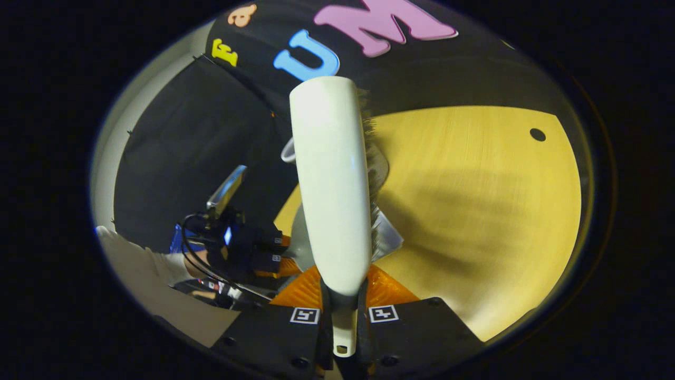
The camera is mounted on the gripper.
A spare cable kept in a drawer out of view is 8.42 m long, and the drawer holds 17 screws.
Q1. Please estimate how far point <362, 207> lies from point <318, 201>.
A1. Roughly 0.021 m in a straight line.

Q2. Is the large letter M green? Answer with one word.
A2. No

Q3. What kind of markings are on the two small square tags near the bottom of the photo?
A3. The tags have black-and-white blocky square patterns on them.

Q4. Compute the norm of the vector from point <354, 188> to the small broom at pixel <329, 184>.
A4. roughly 0.011 m

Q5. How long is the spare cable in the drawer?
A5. The spare cable is 8.42 m long.

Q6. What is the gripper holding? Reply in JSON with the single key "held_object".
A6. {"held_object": "white brush"}

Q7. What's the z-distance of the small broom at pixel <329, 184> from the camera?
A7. It's about 0.077 m away.

